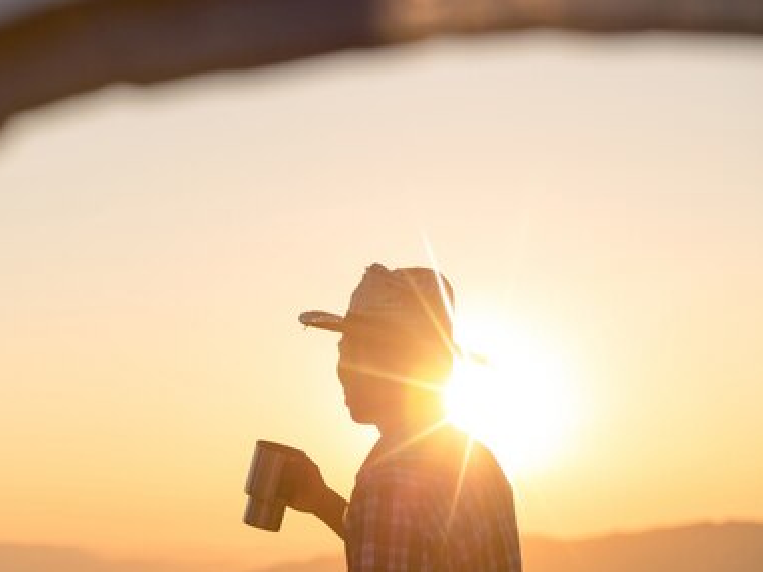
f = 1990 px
[request] Is the metal cup seen at <268, 484> farther from the camera than the spot at <307, 21>, or is it the other way around?
[reply] Given the metal cup seen at <268, 484> and the spot at <307, 21>, the farther one from the lens is the metal cup seen at <268, 484>.
[request] how far away is the man's hat seen at <393, 305> from the camera in this shot
[reply] The scene depth at the man's hat seen at <393, 305> is 3.38 meters.
[request] depth of the spot at <373, 504>
[reply] From where the picture was taken, the spot at <373, 504> is about 3.06 meters away.
[request] please estimate depth for the spot at <190, 61>
[reply] The z-distance from the camera to the spot at <190, 61> is 2.41 meters.
[request] Tell me how far it is between the man's hat seen at <393, 305> and the spot at <373, 504>.
[reply] The estimated distance from the spot at <373, 504> to the man's hat seen at <393, 305> is 0.45 meters.
[request] What depth would a depth sensor at the camera report for the spot at <3, 5>?
[reply] The depth of the spot at <3, 5> is 2.34 meters.
[request] In the actual world, the spot at <190, 61> is how far from the metal cup seen at <268, 484>?
[reply] The estimated distance from the metal cup seen at <268, 484> to the spot at <190, 61> is 1.48 meters.
